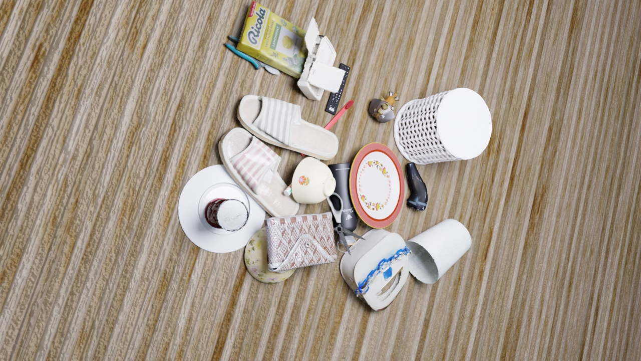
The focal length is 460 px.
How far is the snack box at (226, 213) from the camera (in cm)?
101.3
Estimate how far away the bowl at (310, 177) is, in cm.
112.5
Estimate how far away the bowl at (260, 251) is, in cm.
110.9
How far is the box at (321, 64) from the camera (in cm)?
110.2
